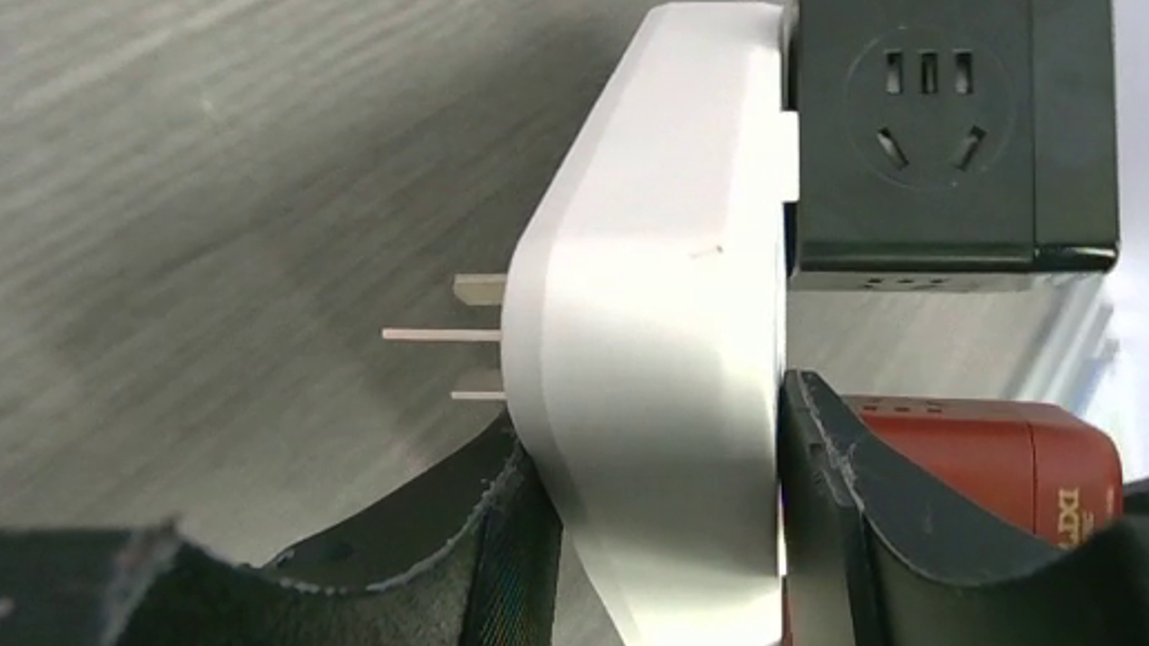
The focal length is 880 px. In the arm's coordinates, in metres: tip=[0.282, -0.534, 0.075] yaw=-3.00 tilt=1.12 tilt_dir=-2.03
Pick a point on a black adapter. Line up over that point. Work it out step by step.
Black adapter: at (949, 85)
Spot straight below the gripper: (474, 359)
Error right in the picture ≈ 0.034 m
Error up in the picture ≈ 0.053 m
Picture right, in the arm's axes = (cos(yaw), sin(yaw)) = (cos(-3.00), sin(-3.00)) = (-0.990, -0.141)
Picture up, in the arm's axes = (-sin(yaw), cos(yaw)) = (0.141, -0.990)
Move = error right × picture right + error up × picture up = 0.034 × (-0.990, -0.141) + 0.053 × (0.141, -0.990) = (-0.026, -0.057) m
Goal = tip + move = (0.282, -0.534) + (-0.026, -0.057) = (0.256, -0.591) m
Distance to move = √((-0.026)² + (-0.057)²) = 0.063 m
Lined up already (within 0.02 m)? 0.063 ≥ 0.02, so no
